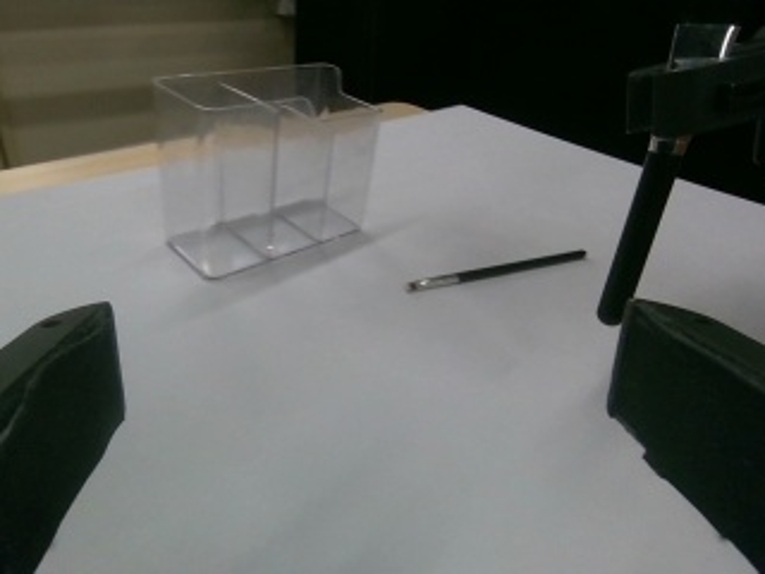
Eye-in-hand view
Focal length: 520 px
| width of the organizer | 131 mm |
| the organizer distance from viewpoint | 269 mm |
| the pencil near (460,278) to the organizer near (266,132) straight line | 148 mm |
